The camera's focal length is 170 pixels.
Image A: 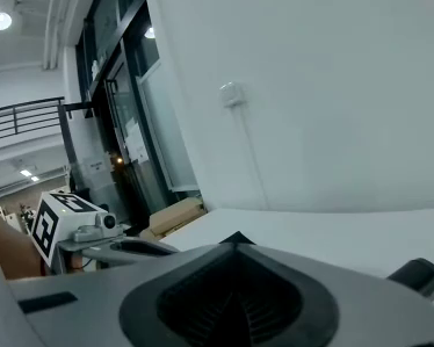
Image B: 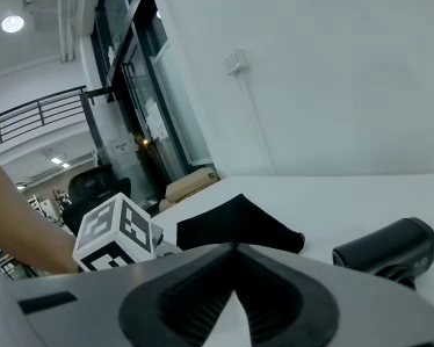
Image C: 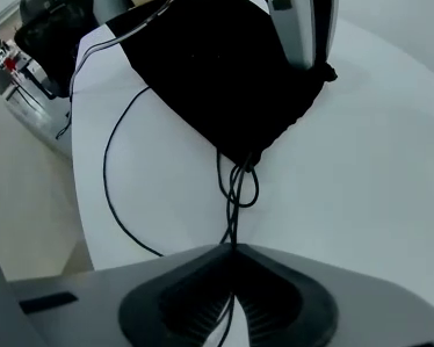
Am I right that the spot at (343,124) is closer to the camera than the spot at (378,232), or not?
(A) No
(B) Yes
(A) No
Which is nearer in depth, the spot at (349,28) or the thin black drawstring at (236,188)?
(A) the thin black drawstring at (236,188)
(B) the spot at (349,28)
(A) the thin black drawstring at (236,188)
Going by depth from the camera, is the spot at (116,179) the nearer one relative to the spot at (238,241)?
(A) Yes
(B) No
(B) No
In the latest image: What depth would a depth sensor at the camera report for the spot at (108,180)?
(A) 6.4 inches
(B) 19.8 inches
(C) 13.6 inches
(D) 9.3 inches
(A) 6.4 inches
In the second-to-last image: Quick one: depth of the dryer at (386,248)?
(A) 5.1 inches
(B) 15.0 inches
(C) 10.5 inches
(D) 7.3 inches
(A) 5.1 inches
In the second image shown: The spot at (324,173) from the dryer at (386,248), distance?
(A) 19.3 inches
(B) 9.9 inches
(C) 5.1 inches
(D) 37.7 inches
(A) 19.3 inches
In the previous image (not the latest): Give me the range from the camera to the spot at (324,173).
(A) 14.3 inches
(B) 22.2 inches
(B) 22.2 inches
